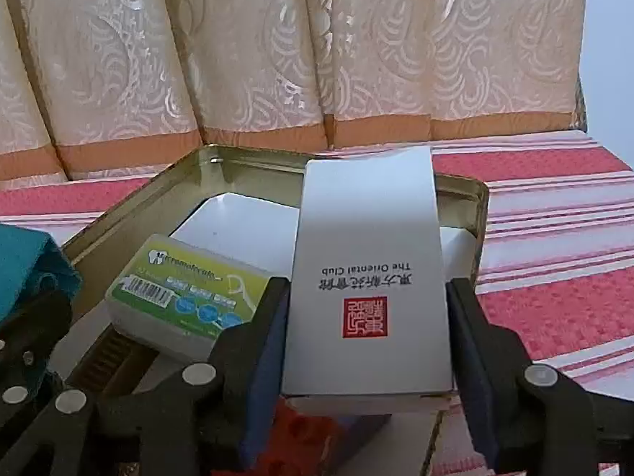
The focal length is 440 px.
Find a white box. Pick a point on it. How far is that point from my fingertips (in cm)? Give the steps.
Where the fingertips would meet: pixel (369, 297), depth ≈ 12.9 cm
White box: pixel (367, 347), depth ≈ 9.9 cm
Ahead = object depth − fingertip depth = 9.9 − 12.9 = -3.0 cm
Right of the fingertips ≈ -0.1 cm
Down from the fingertips ≈ 0.4 cm
Distance = √(ahead² + right² + down²) = √((-3.0)² + (-0.1)² + 0.4²) = 3.0 cm
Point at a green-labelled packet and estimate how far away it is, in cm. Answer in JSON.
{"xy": [174, 298], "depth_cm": 17.7}
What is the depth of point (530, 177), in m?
0.352
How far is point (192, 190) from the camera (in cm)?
29.2
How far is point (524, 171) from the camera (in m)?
0.364
